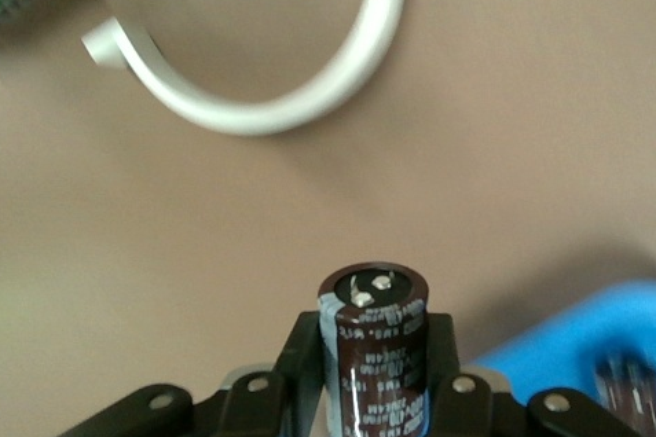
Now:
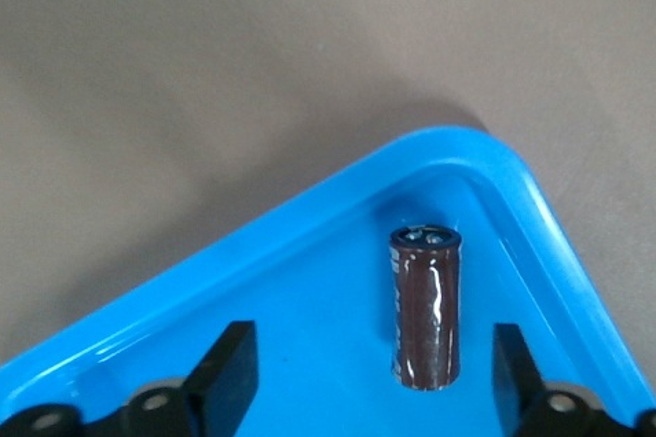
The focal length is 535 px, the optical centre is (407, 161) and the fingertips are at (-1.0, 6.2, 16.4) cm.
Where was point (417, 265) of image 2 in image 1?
[621, 393]
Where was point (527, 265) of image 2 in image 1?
out of view
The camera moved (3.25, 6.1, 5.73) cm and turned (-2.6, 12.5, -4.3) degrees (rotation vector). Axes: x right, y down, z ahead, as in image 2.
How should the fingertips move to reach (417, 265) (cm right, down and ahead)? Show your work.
Match in image 1: (621, 393)
Lens distortion: small
Without the rotation = (621, 393) rotated by (2.6, -12.5, 4.3) degrees = (477, 363)
Parallax in y = 363 - 265 = 98 px
Pixels from centre = 363 - 161 = 202 px
Depth = (focal length · move down - pixels from centre · move ahead) / parallax = (535 · 6.1 - 202 · 5.73) / 98 = (3263.5 - 1157.46) / 98 = 2106.04 / 98 = 21.5 cm
Right of the camera = (x - centre x) · depth / focal length = (417 - 407) · 21.5 / 535 = 0.4 cm
Down from the camera = (y - centre y) · depth / focal length = (265 - 161) · 21.5 / 535 = 4.2 cm
From the fingertips = (right, down, depth) - fingertips = (0.4, 4.2, 21.5) - (-1.0, 6.2, 16.4) = (1.4, -2.0, 5.1) cm
Between the fingers? no
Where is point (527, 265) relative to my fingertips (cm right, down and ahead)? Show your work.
Match in image 1: out of view, so can't triangulate
Depth ≈ 22.6 cm
Right of the camera = (x - centre x) · depth / focal length = (527 - 407) · 22.6 / 535 = 5.1 cm
Down from the camera = (y - centre y) · depth / focal length = (265 - 161) · 22.6 / 535 = 4.4 cm
From the fingertips = (right, down, depth) - fingertips = (5.1, 4.4, 22.6) - (-1.0, 6.2, 16.4) = (6.1, -1.8, 6.2) cm
Between the fingers? no
